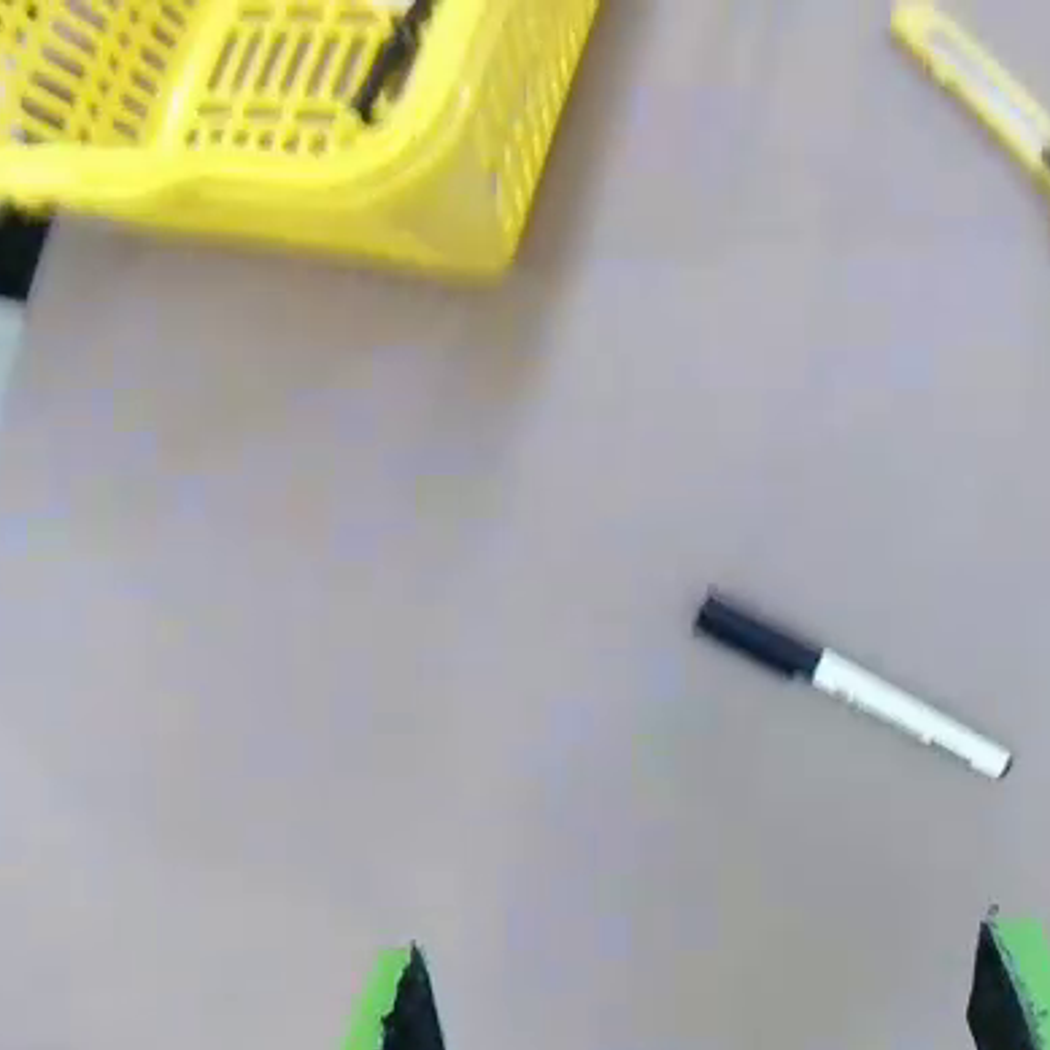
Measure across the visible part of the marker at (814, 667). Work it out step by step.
Physical span: about 13.8 cm
Endpoints: (699, 609), (1008, 764)
Apparent span = sqrt((1008 - 699)^2 + (764 - 609)^2) = 346 px
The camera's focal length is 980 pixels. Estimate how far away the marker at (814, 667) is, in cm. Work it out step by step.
Depth = focal length * physical span / apparent span = 980 * 13.8 / 346 = 39.1 cm
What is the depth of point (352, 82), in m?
0.358
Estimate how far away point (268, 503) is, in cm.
38.3
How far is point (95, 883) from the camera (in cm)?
40.4
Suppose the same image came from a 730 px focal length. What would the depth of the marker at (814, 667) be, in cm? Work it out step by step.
Depth = focal length * physical span / apparent span = 730 * 13.8 / 346 = 29.1 cm
